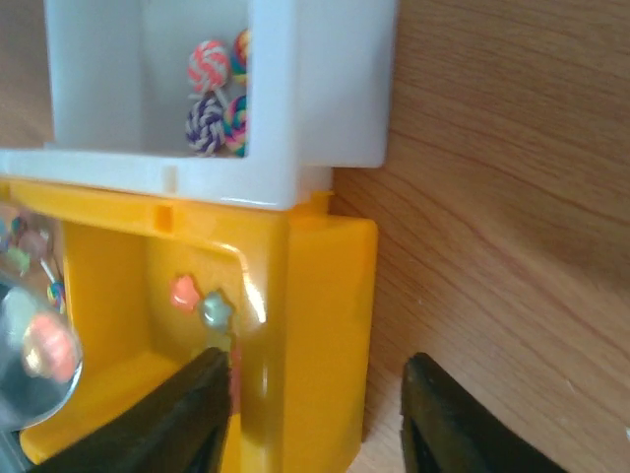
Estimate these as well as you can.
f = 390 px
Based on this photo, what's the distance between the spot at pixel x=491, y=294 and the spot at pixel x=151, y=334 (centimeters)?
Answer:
19.5 centimeters
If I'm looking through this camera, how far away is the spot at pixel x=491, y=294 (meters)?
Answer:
0.132 meters
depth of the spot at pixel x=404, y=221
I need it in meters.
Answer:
0.146 meters
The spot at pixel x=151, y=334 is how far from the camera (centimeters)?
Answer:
23.4 centimeters
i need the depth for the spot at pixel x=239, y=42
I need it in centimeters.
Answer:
16.4 centimeters
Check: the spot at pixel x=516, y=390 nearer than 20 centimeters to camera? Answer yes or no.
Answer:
Yes
